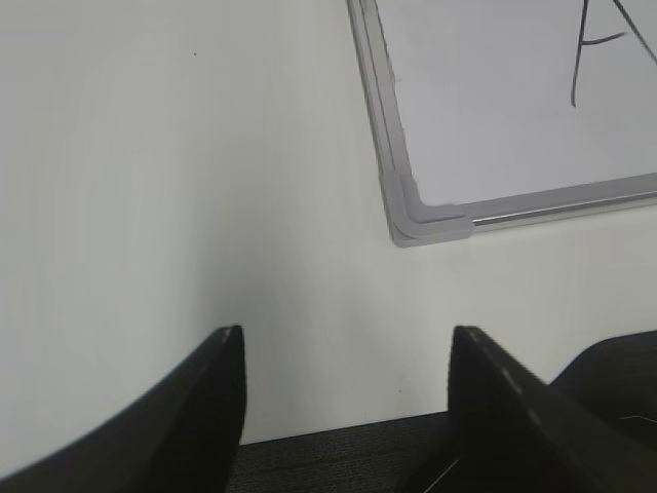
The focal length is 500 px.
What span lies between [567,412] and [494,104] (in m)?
0.29

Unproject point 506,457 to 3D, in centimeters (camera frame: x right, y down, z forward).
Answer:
(3.0, 3.8, 8.5)

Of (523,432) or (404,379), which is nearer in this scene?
(523,432)

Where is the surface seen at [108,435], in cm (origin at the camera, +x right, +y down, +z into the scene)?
(-3.2, 3.0, 7.5)

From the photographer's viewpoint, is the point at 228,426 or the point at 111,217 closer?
the point at 228,426

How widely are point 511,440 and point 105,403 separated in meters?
0.28

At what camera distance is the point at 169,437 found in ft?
0.24

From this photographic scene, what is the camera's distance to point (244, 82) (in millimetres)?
366

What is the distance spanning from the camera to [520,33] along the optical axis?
0.35m

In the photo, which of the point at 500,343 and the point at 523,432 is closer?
the point at 523,432

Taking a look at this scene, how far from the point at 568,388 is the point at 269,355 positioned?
17.1 cm

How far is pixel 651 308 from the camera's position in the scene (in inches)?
11.61

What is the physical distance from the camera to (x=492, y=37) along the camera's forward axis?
35.4 centimetres

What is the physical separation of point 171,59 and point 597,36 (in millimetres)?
301

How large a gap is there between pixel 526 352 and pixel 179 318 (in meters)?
0.21

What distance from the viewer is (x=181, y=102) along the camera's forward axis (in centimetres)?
36.5

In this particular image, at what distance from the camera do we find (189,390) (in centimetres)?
8.7

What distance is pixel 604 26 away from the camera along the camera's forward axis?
1.144 feet

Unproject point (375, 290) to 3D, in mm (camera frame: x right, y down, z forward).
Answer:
(29, 37, 311)

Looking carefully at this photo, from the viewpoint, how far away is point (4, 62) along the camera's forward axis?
0.39m

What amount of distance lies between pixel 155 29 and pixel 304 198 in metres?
0.18
